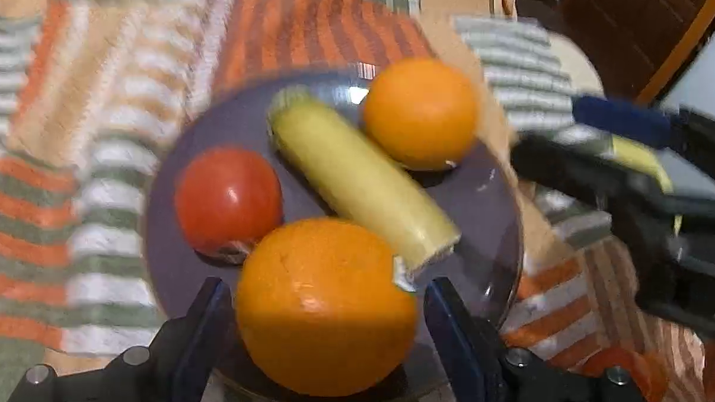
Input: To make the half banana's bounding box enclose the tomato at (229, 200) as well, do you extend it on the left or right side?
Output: left
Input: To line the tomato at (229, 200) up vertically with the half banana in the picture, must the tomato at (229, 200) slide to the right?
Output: yes
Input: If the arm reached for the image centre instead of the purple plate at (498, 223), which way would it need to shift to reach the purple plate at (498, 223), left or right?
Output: right
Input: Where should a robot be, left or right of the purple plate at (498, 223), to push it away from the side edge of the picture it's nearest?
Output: right
